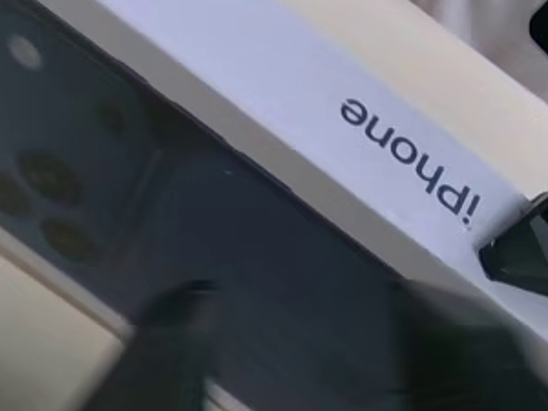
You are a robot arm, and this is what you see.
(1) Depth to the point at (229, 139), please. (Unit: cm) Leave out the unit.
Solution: 12.6
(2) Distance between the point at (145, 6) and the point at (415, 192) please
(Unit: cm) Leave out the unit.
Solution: 5.6
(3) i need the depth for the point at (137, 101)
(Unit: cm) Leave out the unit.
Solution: 12.8
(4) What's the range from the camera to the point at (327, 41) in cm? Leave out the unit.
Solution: 13.8
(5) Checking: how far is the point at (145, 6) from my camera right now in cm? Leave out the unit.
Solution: 12.2
